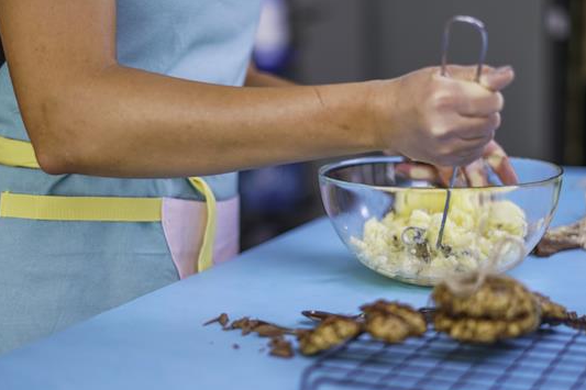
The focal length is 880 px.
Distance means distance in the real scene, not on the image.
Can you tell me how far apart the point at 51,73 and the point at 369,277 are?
0.43 m

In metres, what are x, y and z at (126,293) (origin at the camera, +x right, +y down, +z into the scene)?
(-0.22, 0.13, 1.15)

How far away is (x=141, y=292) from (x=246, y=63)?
0.36m

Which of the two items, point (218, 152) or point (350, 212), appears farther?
point (350, 212)

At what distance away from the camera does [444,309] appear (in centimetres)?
76

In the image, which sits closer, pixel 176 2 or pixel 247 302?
pixel 247 302

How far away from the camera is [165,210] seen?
1.14 meters

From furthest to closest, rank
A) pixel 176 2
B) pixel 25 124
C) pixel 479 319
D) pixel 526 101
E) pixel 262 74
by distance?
pixel 526 101 > pixel 262 74 > pixel 176 2 > pixel 25 124 > pixel 479 319

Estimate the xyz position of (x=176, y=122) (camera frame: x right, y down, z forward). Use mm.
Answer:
(-111, -69, 842)

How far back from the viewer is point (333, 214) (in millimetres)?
1050

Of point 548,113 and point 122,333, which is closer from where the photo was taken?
point 122,333

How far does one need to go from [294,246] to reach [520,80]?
296cm

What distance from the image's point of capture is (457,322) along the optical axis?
2.44 ft

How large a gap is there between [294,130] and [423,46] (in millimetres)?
3407

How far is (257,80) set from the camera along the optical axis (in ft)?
4.79

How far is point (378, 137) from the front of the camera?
0.85 m

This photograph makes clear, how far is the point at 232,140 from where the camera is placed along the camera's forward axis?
86 cm

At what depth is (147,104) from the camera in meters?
0.84

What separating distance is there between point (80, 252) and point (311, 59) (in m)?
2.94

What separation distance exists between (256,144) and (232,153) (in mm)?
26

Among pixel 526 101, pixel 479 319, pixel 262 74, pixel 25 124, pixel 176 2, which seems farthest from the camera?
pixel 526 101

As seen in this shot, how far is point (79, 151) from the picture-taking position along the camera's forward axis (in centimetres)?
86

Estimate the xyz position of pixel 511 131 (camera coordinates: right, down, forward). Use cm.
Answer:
(101, -29, 400)
